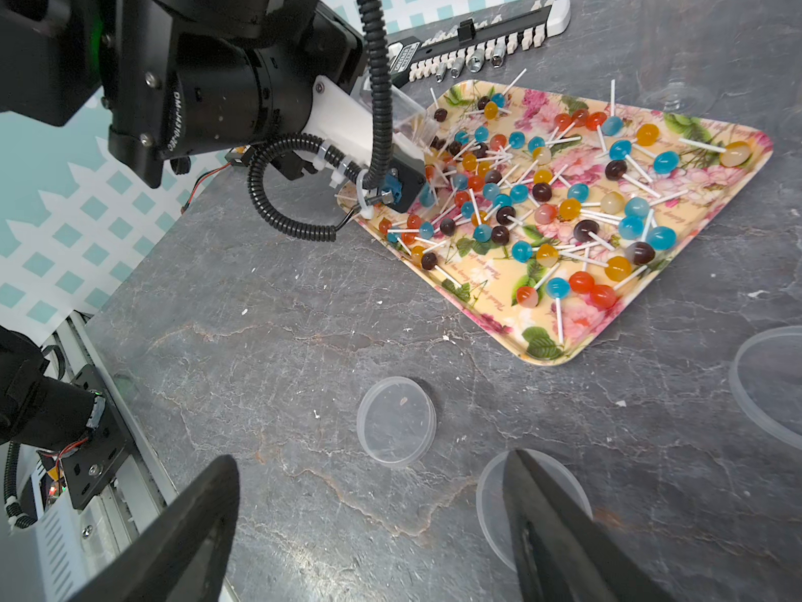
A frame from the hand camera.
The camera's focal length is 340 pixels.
### If a tool must reach the loose lid @ (396, 422) from the side not facing the candies @ (541, 212), is that right or left, from the camera's view?
left

### Splitting the picture with one vertical line so the loose lid @ (396, 422) and the candies @ (541, 212) land on different sides, which side gets the loose lid @ (396, 422): right or left?
left

### Which is safer from a crop that removes the top part of the photo, the loose lid @ (396, 422) or the candies @ (541, 212)?
the loose lid

